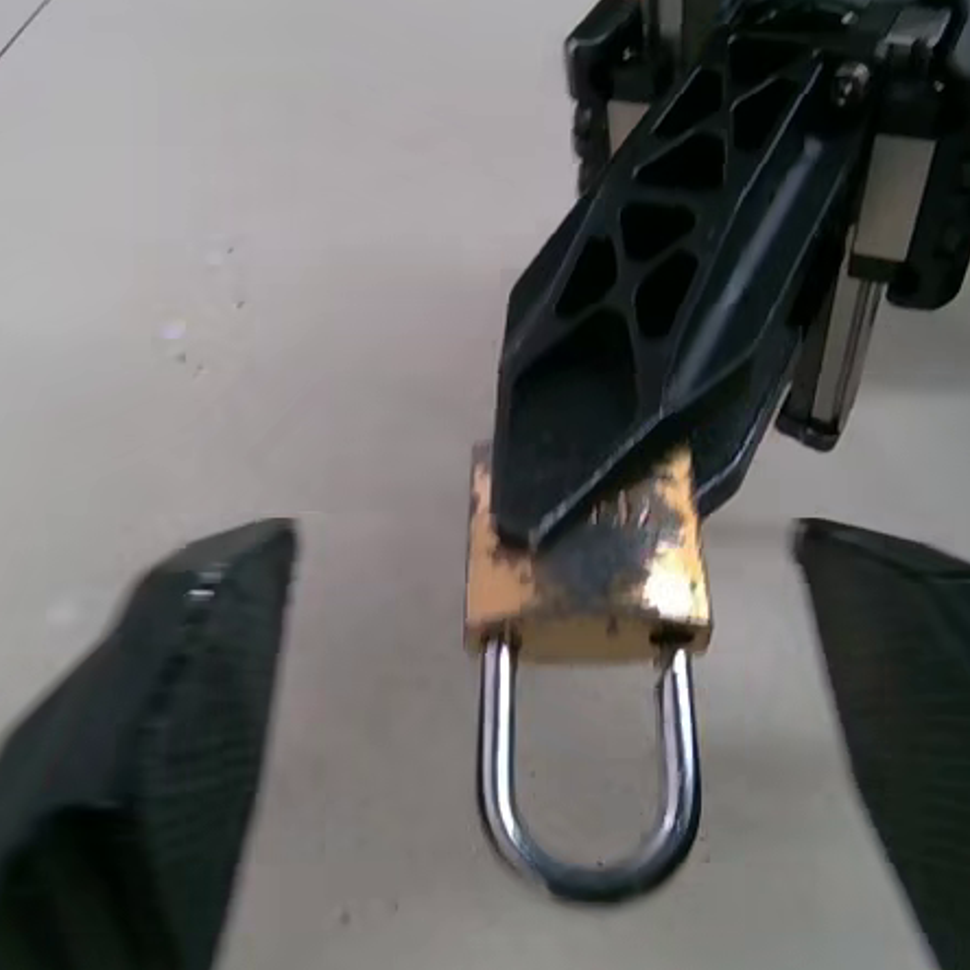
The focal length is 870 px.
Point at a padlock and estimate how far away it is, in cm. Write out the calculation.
Position in the image: (612, 593)
Opposite edges: (581, 901), (589, 510)
Span in pixels = sqrt((589 - 581)^2 + (901 - 510)^2) = 391 px
True span: about 3.7 cm
Distance = focal length * true span / span in pixels = 870 * 3.7 / 391 = 8.2 cm
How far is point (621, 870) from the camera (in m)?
0.078
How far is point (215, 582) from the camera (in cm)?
7.9
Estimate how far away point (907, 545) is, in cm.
8.9
